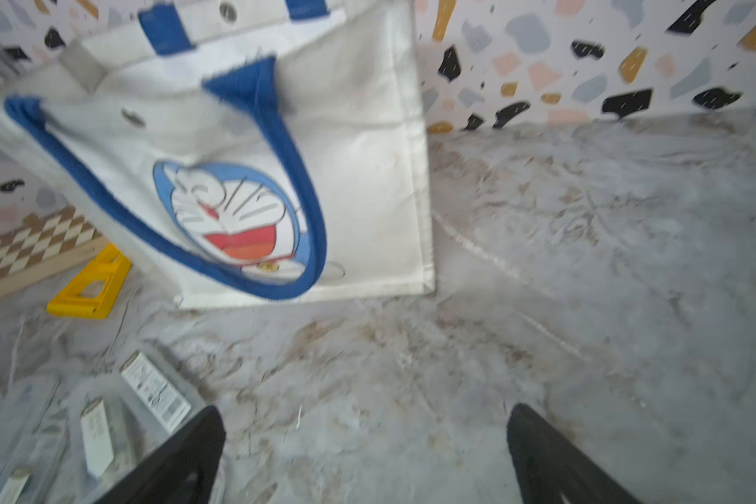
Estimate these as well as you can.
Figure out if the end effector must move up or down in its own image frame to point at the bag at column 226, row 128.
up
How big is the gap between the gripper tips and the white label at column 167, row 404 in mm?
284
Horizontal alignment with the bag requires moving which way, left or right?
left
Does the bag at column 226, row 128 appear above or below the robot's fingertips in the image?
above
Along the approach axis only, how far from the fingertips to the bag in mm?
123
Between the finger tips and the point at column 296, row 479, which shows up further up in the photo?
the finger tips
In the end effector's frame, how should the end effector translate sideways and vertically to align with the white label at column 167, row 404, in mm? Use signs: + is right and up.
(-195, -162)
